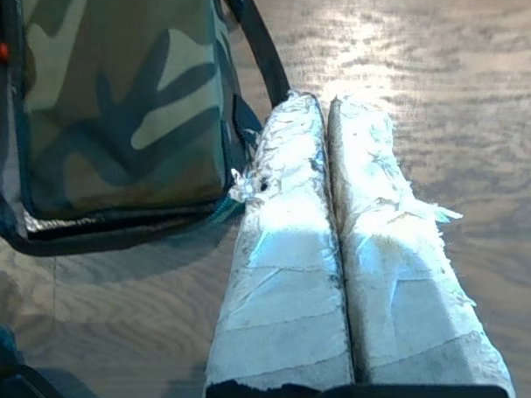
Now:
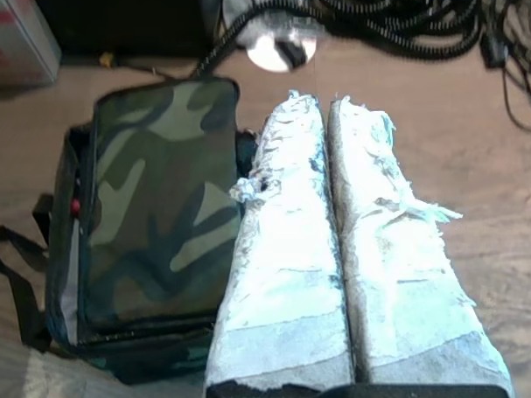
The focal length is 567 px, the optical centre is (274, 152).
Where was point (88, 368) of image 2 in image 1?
hidden
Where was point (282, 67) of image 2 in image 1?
out of view
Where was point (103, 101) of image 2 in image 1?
out of view
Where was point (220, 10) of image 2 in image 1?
out of view
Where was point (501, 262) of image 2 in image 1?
out of view
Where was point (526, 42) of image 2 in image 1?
out of view
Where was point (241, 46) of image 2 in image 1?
out of view
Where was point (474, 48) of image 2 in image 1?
out of view
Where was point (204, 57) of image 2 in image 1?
out of view
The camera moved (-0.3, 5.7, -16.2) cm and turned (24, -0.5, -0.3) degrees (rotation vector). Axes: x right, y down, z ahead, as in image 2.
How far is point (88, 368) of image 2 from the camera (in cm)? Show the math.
Match in image 1: hidden, so can't triangulate
Estimated depth ≈ 67.6 cm
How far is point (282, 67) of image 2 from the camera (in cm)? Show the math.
Match in image 1: out of view, so can't triangulate
Estimated depth ≈ 89.3 cm
